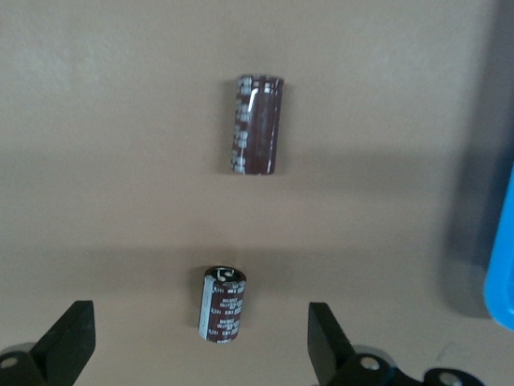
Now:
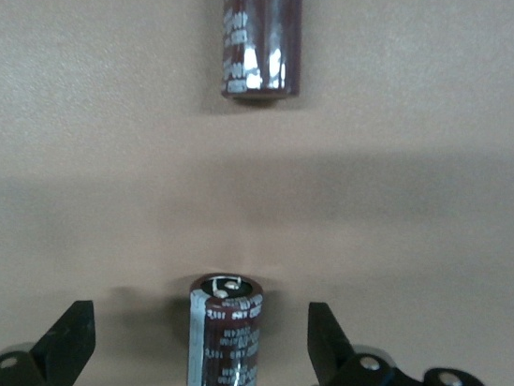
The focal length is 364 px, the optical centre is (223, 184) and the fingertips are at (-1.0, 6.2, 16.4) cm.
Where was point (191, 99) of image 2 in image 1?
[212, 164]
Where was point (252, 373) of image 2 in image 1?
[236, 323]
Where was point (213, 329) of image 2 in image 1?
[216, 297]
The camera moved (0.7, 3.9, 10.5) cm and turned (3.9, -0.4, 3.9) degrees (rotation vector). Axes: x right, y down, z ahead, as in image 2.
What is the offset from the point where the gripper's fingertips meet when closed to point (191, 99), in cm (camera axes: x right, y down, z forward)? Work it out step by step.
In image 1: (212, 164)
Lens distortion: small
Without the rotation = (212, 164) rotated by (-3.9, 0.4, -3.9) degrees = (214, 189)
Parallax in y = 189 - 99 = 90 px
Pixels from centre = 189 - 184 = 5 px
Depth = (focal length · move down - pixels from centre · move ahead) / parallax = (364 · 3.9 - 5 · 10.5) / 90 = (1419.6 - 52.5) / 90 = 1367.1 / 90 = 15.2 cm
Right of the camera = (x - centre x) · depth / focal length = (191 - 223) · 15.2 / 364 = -1.3 cm
Down from the camera = (y - centre y) · depth / focal length = (99 - 184) · 15.2 / 364 = -3.5 cm
From the fingertips = (right, down, depth) - fingertips = (-1.3, -3.5, 15.2) - (-1.0, 6.2, 16.4) = (-0.3, -9.7, -1.2) cm
Would the fingertips close on that exact spot? no
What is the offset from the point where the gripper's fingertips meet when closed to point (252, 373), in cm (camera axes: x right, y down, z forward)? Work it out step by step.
In image 1: (236, 323)
Lens distortion: small
Without the rotation = (236, 323) rotated by (-3.9, 0.4, -3.9) degrees = (250, 351)
Parallax in y = 351 - 373 = -22 px
Pixels from centre = 351 - 184 = 167 px
Depth = (focal length · move down - pixels from centre · move ahead) / parallax = (364 · 3.9 - 167 · 10.5) / (-22) = (1419.6 - 1753.5) / (-22) = -333.9 / (-22) = 15.2 cm
Right of the camera = (x - centre x) · depth / focal length = (252 - 223) · 15.2 / 364 = 1.2 cm
Down from the camera = (y - centre y) · depth / focal length = (373 - 184) · 15.2 / 364 = 7.9 cm
From the fingertips = (right, down, depth) - fingertips = (1.2, 7.9, 15.2) - (-1.0, 6.2, 16.4) = (2.2, 1.7, -1.2) cm
Would the fingertips close on that exact spot? maybe
